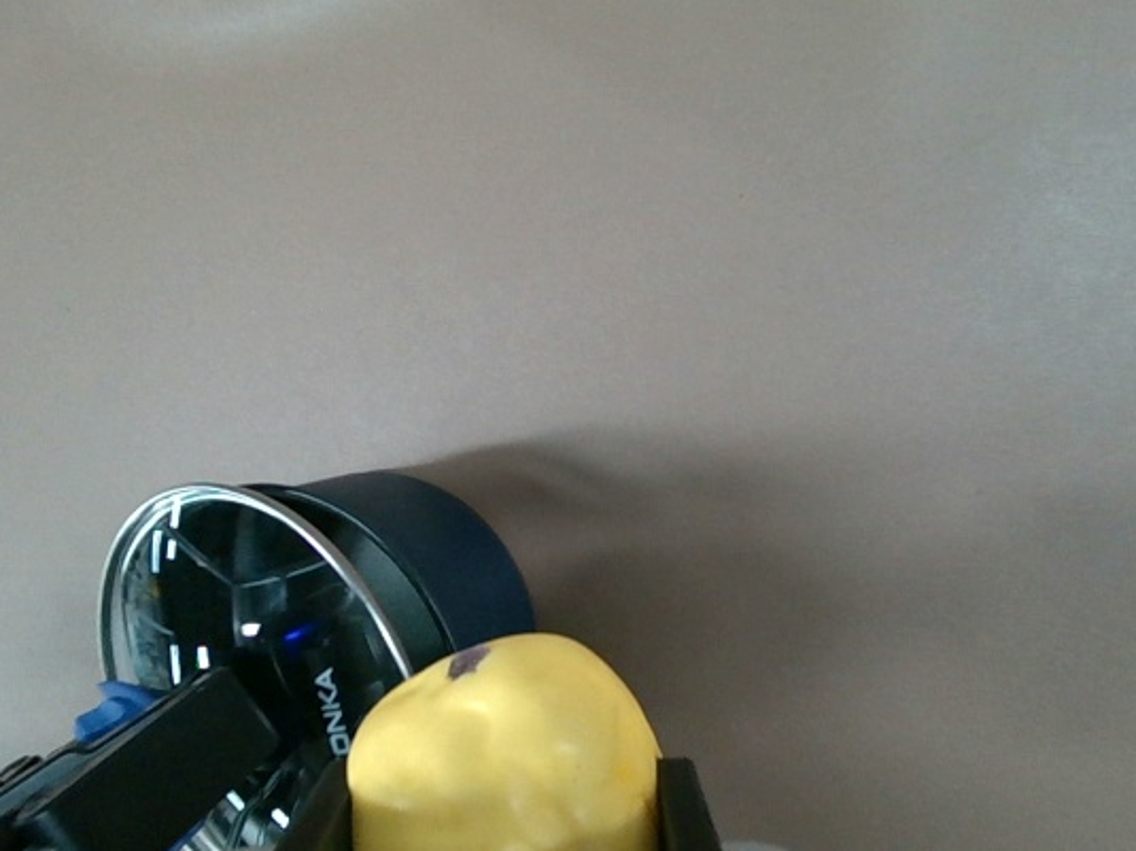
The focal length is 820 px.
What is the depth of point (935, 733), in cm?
31.9
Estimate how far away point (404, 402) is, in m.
0.384
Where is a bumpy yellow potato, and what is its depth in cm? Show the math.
Pixel: (502, 771)
Edges: (353, 829), (654, 815)
Apparent span = sqrt((654 - 353)^2 + (829 - 815)^2) = 301 px
Real span ≈ 5.1 cm
Depth = focal length * real span / apparent span = 820 * 5.1 / 301 = 13.9 cm
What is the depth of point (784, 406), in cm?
32.2
